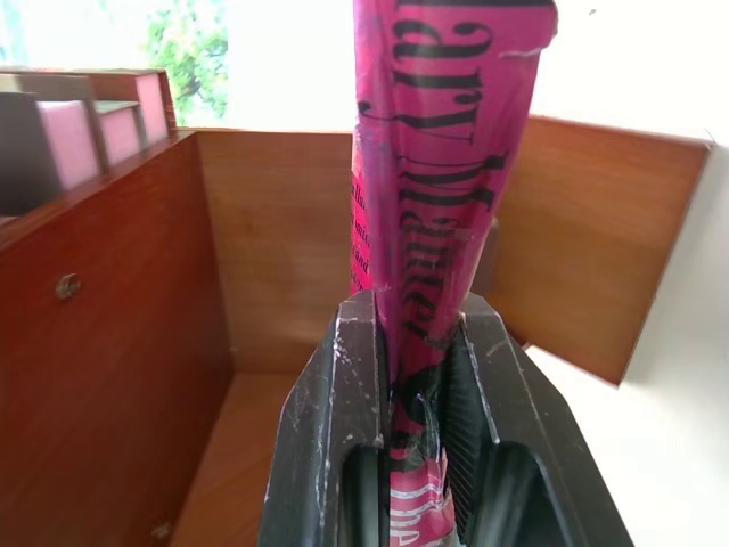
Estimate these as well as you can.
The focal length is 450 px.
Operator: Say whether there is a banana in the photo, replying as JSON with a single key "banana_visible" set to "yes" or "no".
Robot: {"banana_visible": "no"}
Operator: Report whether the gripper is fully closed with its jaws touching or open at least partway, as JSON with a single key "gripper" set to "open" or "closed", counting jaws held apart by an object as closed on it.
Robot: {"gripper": "closed"}
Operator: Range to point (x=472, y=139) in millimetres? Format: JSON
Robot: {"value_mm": 58}
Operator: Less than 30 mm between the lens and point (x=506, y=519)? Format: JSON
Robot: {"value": false}
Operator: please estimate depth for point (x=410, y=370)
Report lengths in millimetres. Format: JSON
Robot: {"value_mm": 73}
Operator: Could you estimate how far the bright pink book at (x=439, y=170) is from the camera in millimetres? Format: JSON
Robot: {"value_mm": 59}
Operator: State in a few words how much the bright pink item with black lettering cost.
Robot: Can't tell from the photo.
